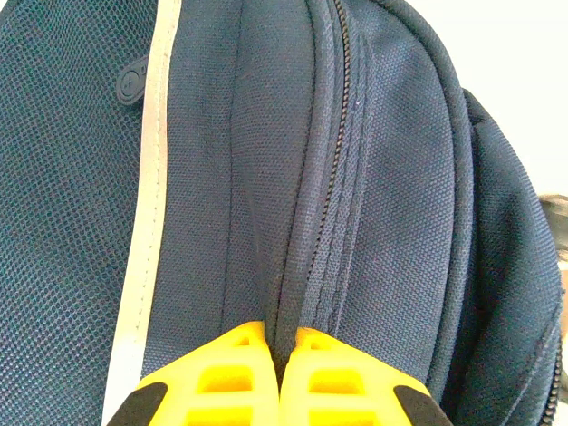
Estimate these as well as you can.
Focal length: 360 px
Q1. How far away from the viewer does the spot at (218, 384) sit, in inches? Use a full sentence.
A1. The camera sees the spot at (218, 384) at a depth of 2.8 in.

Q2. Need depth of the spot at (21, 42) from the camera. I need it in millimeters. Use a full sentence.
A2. Relative to the camera, the spot at (21, 42) sits at a depth of 142 mm.

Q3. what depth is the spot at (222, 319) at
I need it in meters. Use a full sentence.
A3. The distance between the lens and the spot at (222, 319) is 0.110 m.

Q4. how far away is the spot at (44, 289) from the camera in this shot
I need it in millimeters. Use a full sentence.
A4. Relative to the camera, the spot at (44, 289) sits at a depth of 126 mm.

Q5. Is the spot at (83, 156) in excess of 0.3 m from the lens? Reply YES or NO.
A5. NO.

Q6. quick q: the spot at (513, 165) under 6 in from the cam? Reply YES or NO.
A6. YES.

